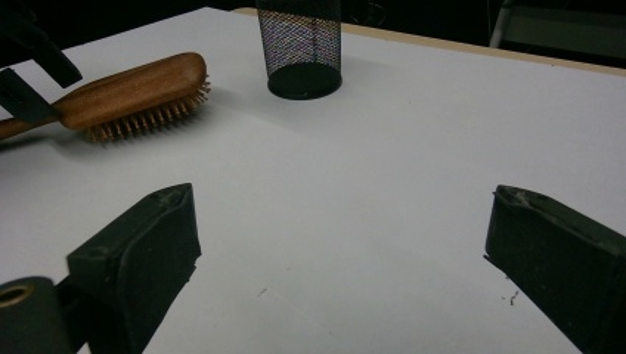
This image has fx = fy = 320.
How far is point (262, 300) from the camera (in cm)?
17.0
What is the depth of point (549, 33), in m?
1.263
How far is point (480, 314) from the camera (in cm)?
15.7
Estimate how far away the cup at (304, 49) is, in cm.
31.6
